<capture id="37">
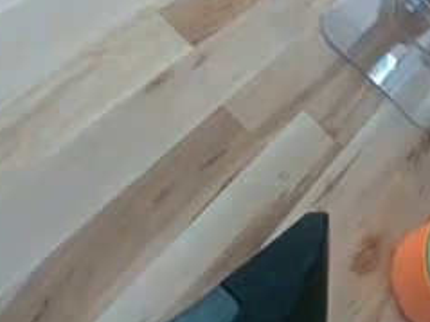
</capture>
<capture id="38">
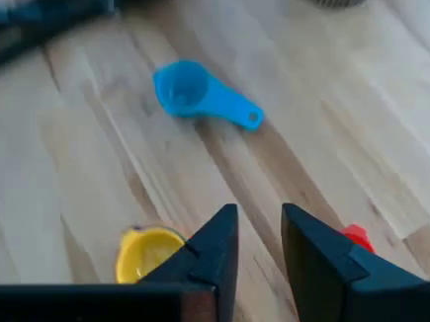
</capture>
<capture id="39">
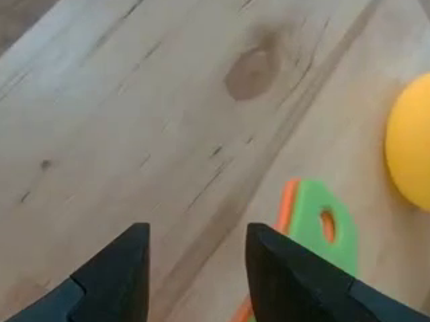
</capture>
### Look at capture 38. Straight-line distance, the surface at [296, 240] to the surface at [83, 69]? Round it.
45 cm

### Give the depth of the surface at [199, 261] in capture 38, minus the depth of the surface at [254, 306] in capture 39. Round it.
-3 cm

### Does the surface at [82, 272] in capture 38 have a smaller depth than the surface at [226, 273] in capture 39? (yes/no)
No

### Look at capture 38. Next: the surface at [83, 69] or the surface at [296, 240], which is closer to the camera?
The surface at [296, 240]

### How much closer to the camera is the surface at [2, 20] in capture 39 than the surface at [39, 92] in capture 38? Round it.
33 cm

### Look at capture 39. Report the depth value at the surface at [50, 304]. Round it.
6 cm

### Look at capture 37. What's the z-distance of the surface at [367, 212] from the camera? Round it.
43 cm

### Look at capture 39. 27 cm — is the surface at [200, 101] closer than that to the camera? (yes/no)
Yes

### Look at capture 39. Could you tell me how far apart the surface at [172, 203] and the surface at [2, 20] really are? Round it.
8 cm

